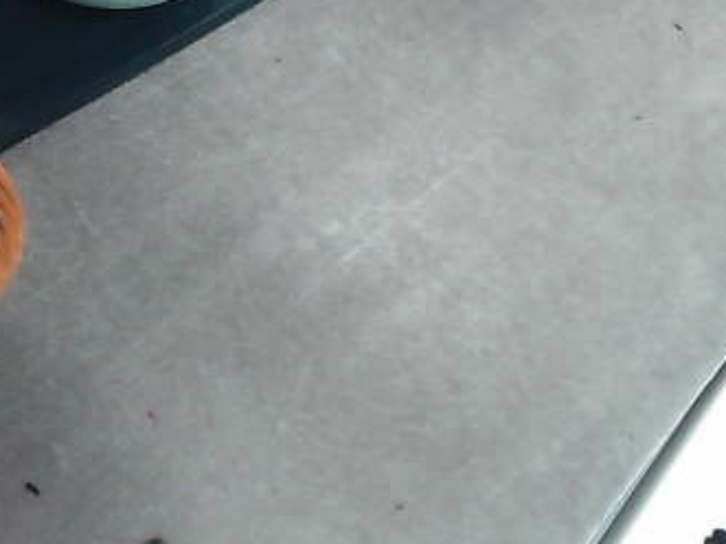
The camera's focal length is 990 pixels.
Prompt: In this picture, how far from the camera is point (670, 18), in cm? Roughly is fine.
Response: I'd say 52 cm.

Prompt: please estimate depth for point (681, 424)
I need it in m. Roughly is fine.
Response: Somewhere near 0.42 m.

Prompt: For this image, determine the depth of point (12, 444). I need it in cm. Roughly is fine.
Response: About 32 cm.

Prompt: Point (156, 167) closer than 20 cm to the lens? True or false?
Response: false

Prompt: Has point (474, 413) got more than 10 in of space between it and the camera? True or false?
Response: true

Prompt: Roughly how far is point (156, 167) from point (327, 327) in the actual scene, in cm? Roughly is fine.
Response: Roughly 9 cm.

